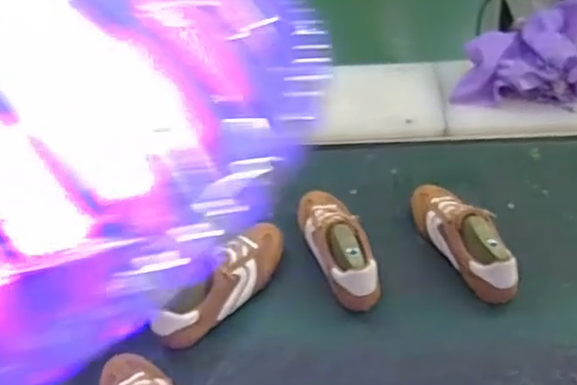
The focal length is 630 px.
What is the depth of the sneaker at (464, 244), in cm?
95.4
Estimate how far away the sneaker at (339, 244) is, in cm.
95.9
